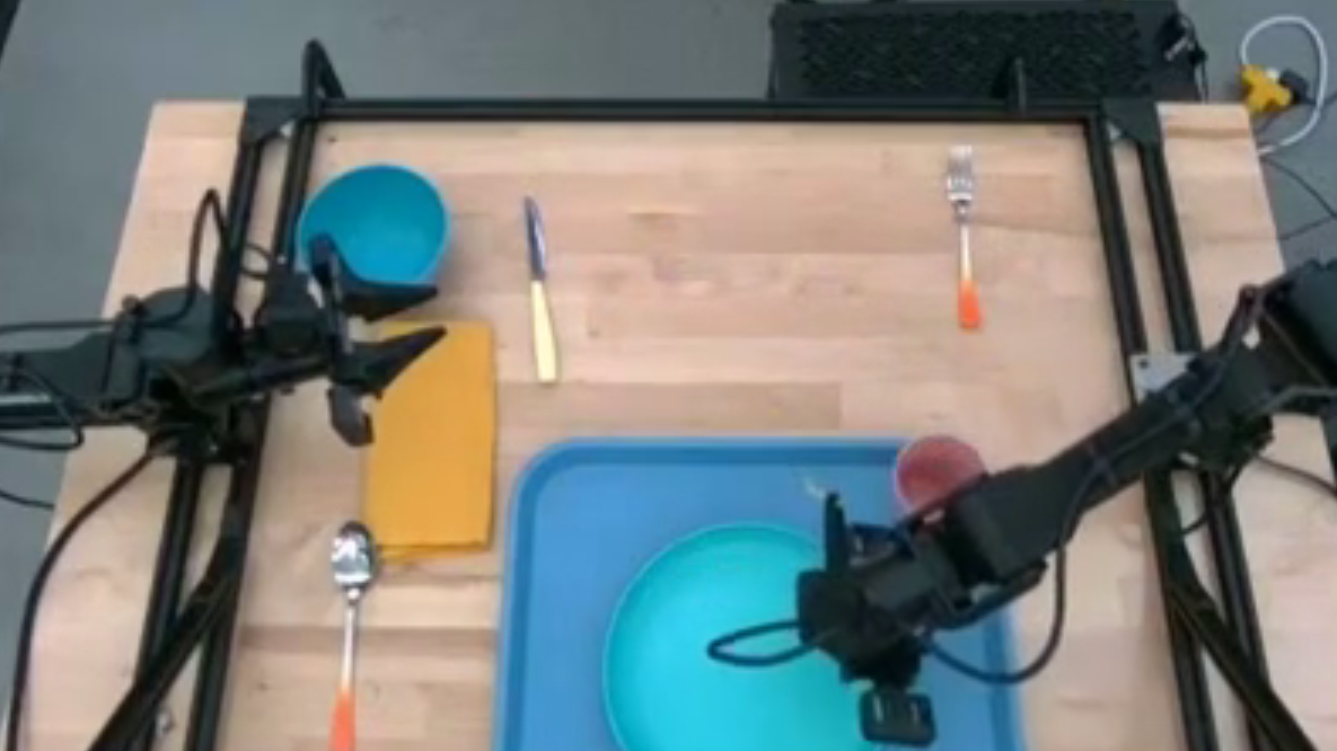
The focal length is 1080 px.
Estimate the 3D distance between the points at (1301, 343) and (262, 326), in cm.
75.3
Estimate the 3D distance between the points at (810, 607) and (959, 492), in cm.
15.7
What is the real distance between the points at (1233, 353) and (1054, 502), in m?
0.146
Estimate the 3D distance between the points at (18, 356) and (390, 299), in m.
0.296
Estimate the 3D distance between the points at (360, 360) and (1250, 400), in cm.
62.6
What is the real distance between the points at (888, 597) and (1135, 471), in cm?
17.7
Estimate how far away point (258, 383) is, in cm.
86.8
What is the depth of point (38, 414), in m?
0.912
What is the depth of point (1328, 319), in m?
0.665
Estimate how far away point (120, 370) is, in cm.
85.2
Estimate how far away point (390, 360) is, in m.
0.886
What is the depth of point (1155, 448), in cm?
67.2
